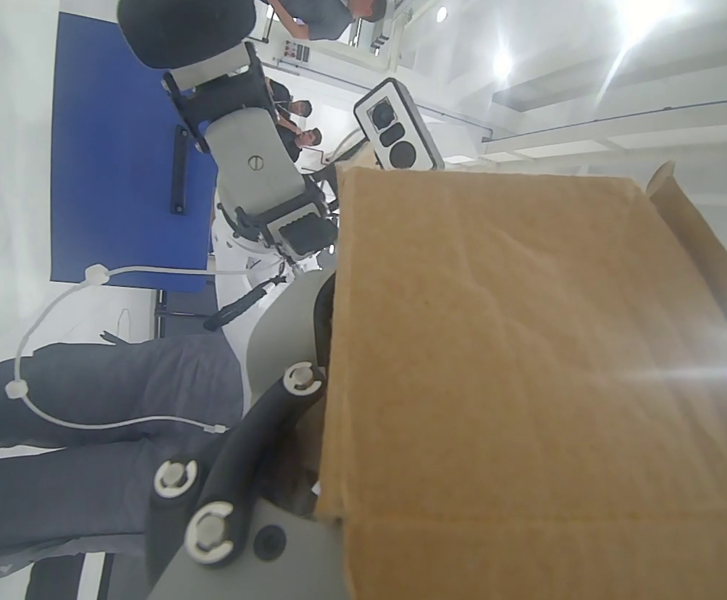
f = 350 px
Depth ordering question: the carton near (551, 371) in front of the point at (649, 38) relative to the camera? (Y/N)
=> Y.
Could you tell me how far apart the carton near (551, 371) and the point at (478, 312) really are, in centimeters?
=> The distance is about 1.8cm.
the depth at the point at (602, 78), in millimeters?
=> Roughly 4458mm from the viewpoint.
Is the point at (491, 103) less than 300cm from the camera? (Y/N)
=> N.
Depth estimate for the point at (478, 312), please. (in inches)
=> Estimated at 2.9in.
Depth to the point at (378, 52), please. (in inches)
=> 244.5in from the camera.
